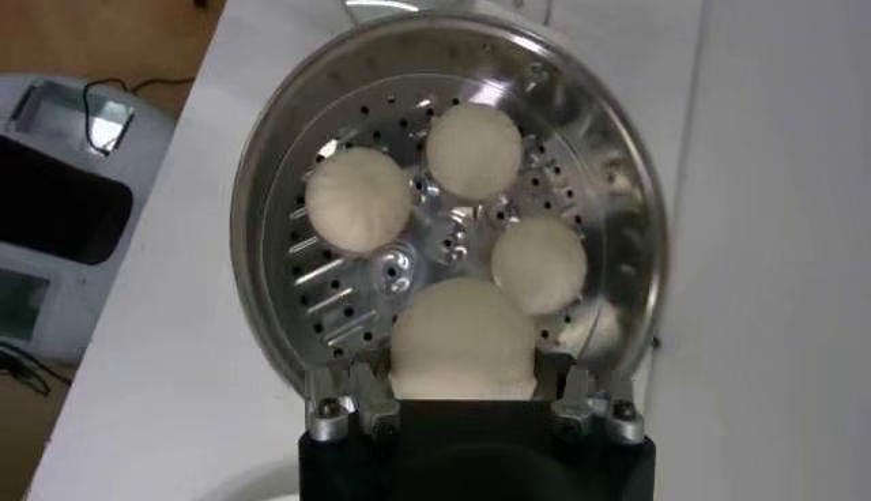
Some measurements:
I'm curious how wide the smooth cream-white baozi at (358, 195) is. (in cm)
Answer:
7.4
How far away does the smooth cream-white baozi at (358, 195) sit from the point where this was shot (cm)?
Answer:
30.9
